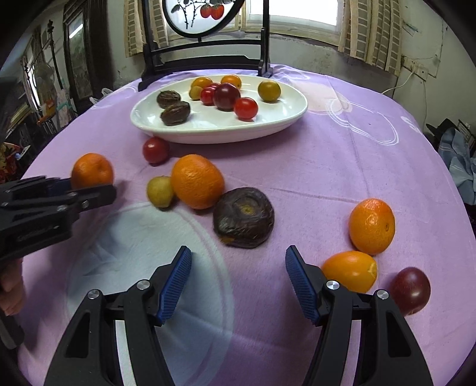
the orange tomato seen at (x=352, y=268) range from camera (metres):
0.089
the white oval plate seen at (x=210, y=123) range from camera (metres):
0.221
the dark brown fruit seen at (x=166, y=98) range from camera (metres):
0.248
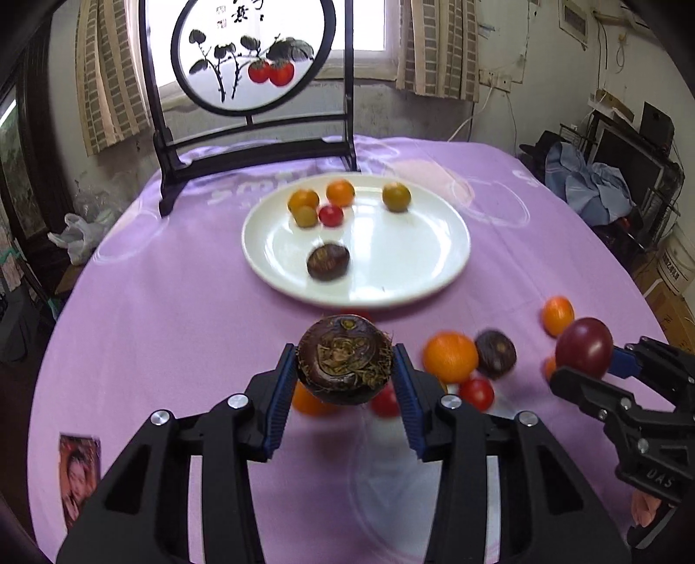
the dark brown wrinkled fruit seen at (x=343, y=355) range from camera (metres):
0.106
the white oval plate seen at (x=404, y=257) range from camera (metres):
0.291
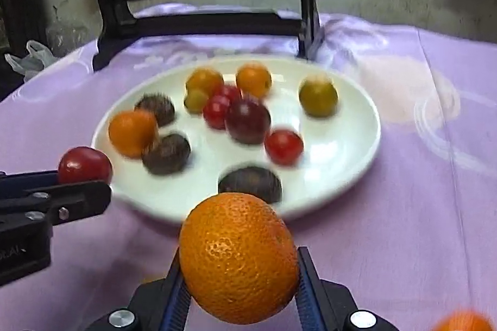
the white plate seen at (x=339, y=153) range from camera (metres):
0.277
the purple cloth seen at (x=493, y=202) range from camera (metres):
0.216
